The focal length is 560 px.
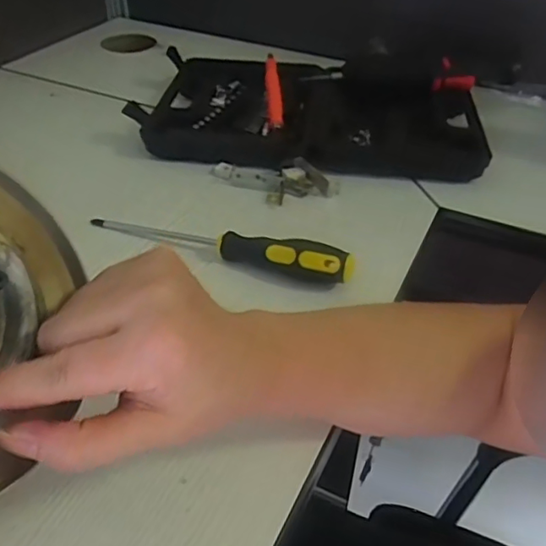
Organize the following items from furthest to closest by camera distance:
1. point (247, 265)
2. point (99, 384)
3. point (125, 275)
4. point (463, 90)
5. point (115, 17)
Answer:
1. point (115, 17)
2. point (463, 90)
3. point (247, 265)
4. point (125, 275)
5. point (99, 384)

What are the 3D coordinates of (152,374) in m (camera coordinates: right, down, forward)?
(-0.044, 0.038, 0.208)

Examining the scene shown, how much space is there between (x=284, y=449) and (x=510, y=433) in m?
0.149

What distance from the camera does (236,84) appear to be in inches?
26.16

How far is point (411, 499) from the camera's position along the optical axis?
2.440 ft

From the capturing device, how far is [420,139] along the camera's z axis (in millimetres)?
569

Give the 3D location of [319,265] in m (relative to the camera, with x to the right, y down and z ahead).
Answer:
(0.033, -0.005, 0.409)

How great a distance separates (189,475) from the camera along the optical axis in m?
0.305

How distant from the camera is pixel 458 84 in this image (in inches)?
24.78

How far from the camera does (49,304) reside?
0.855 feet

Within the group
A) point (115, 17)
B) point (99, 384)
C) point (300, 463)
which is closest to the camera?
point (99, 384)

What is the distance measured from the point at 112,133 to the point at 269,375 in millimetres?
426

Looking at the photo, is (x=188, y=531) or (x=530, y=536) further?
(x=530, y=536)

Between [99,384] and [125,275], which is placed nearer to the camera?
[99,384]

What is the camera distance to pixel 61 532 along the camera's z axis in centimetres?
28.1

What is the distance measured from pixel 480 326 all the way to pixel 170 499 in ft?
0.709

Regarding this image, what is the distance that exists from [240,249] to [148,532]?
8.64 inches

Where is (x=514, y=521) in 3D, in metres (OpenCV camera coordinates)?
(0.339, 0.350, 0.792)

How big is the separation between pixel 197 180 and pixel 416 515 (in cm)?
42.7

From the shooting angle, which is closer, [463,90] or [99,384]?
[99,384]

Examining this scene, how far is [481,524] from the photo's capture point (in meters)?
0.801

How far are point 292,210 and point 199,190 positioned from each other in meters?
0.094

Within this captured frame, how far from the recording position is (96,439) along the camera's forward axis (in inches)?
8.29
